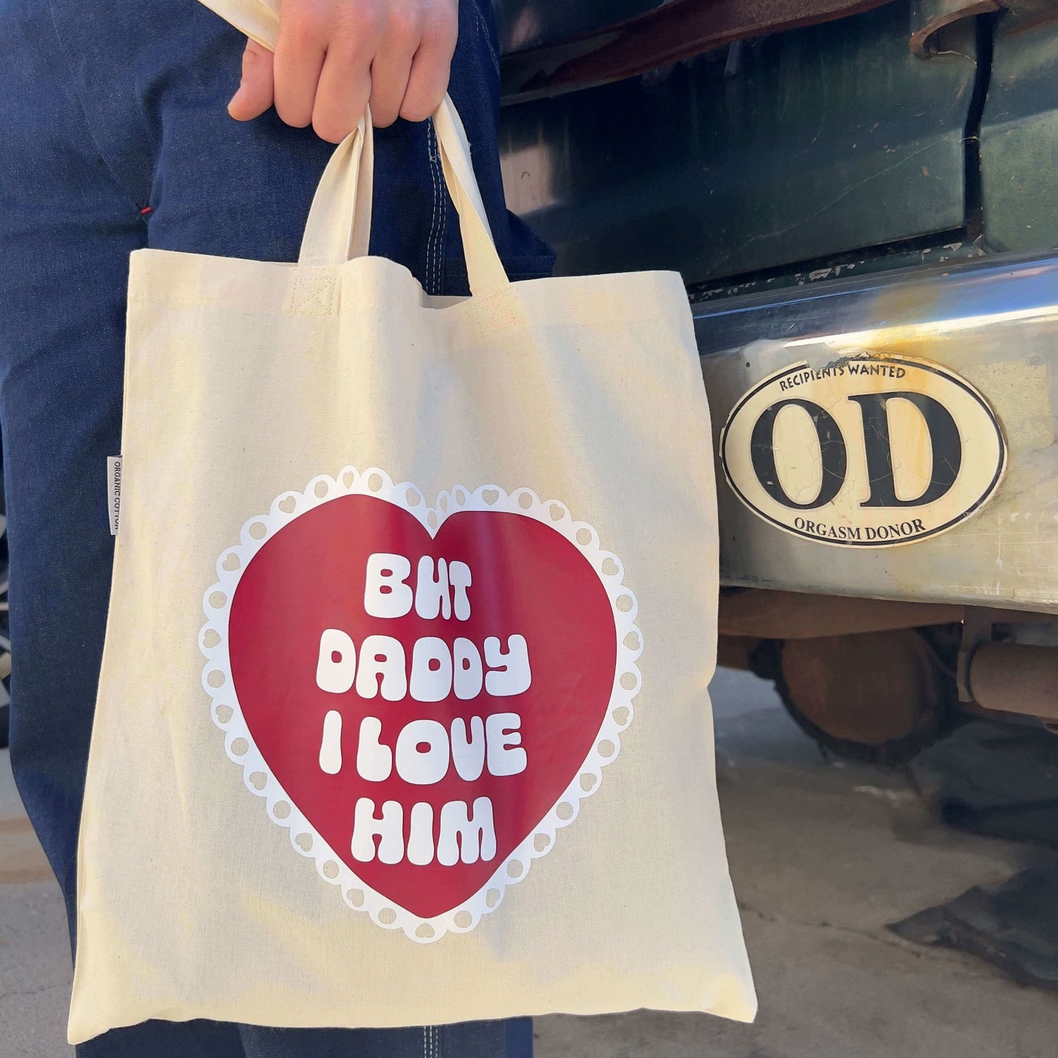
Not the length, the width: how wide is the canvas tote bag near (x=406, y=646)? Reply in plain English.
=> Around 12.6 inches across.
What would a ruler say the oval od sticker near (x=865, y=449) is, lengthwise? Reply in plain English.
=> 6.2 inches or so.
